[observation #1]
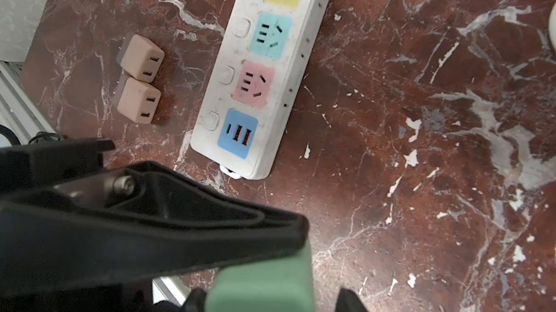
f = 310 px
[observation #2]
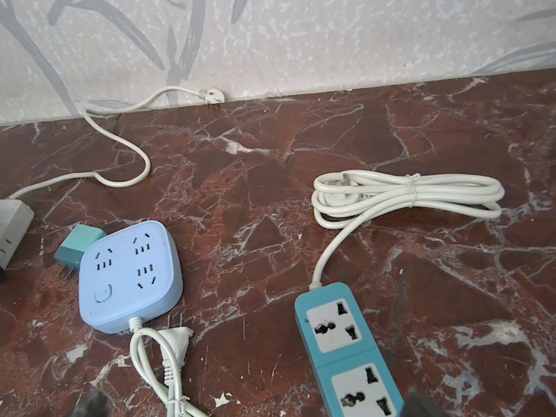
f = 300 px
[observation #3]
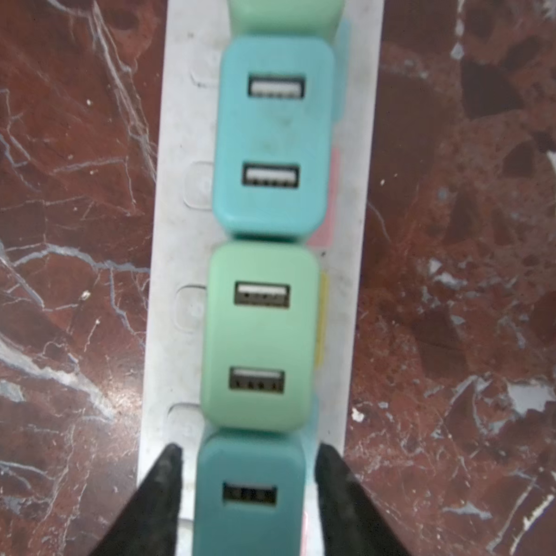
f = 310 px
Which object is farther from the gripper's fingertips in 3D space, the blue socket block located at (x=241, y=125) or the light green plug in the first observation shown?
The blue socket block
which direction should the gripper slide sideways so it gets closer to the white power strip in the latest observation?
Right
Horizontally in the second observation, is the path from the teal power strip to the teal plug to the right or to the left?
Left
